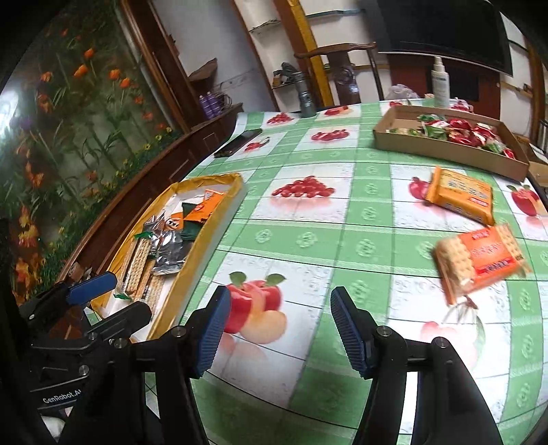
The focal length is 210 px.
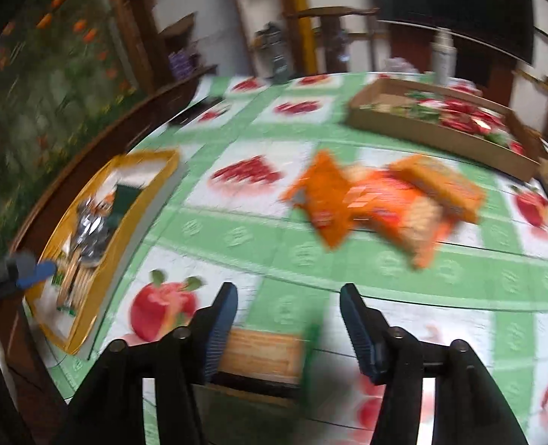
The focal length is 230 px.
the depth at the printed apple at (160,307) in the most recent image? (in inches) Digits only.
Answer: 7.2
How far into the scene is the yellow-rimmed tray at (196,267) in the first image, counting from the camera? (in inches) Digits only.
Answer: 9.5
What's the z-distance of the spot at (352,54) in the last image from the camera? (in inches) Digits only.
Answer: 35.4
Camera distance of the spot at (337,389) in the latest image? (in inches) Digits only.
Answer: 4.6
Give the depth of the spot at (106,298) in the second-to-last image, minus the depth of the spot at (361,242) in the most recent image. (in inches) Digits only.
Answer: 3.1
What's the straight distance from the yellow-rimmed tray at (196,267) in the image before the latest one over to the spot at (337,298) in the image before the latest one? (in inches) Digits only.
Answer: 7.5
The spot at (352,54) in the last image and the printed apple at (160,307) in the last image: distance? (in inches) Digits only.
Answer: 50.0
